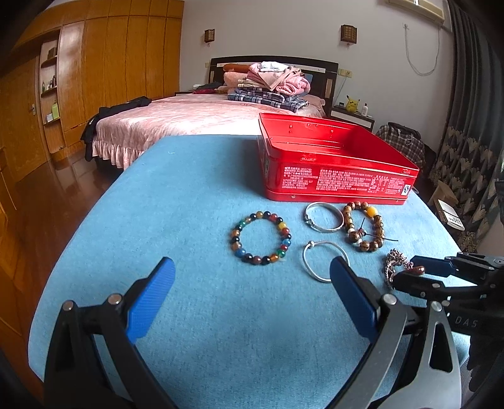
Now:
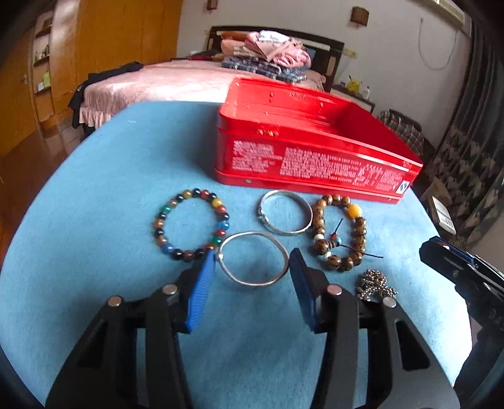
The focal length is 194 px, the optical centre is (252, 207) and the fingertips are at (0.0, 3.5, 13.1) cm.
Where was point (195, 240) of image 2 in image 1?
[267, 243]
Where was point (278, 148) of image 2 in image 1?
[315, 170]
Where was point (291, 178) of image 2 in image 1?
[324, 192]
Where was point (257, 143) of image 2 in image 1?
[300, 167]
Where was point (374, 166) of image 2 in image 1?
[382, 176]
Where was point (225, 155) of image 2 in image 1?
[276, 178]
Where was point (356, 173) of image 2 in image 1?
[369, 183]
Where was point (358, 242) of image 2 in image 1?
[379, 231]
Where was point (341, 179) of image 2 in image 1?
[359, 189]
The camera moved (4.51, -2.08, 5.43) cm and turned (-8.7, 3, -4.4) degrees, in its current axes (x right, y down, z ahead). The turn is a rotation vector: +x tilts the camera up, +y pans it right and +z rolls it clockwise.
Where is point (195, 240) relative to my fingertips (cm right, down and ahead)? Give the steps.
Same point in image 1: (267, 243)
Lens distortion: small
With the camera's turn undone = (267, 243) rotated by (8.7, -3, 4.4) degrees = (255, 214)
Disparity in x = 255 − 195 = 60 px
Pixels from centre = 255 − 252 = 3 px
Depth = (focal length × move right − pixels from centre × move ahead) ÷ disparity = (194 × 4.51 − 3 × 5.43) ÷ 60 = (874.94 − 16.29) ÷ 60 = 858.65 ÷ 60 = 14.3 cm
Right of the camera ≈ -4.5 cm
Down from the camera ≈ 2.6 cm
Offset = (right, down, depth) − fingertips = (-4.5, 2.6, 14.3) − (0.0, 3.5, 13.1) = (-4.5, -0.9, 1.2) cm
Between the fingers? maybe
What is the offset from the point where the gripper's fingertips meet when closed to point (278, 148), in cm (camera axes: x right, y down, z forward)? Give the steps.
Same point in image 1: (315, 170)
Lens distortion: too large to triangulate
Estimated depth ≈ 15.8 cm
Right of the camera = (x − centre x) × depth ÷ focal length = (278 − 252) × 15.8 ÷ 194 = 2.1 cm
Down from the camera = (y − centre y) × depth ÷ focal length = (148 − 207) × 15.8 ÷ 194 = -4.8 cm
Offset = (right, down, depth) − fingertips = (2.1, -4.8, 15.8) − (0.0, 3.5, 13.1) = (2.1, -8.3, 2.7) cm
Between the fingers? no
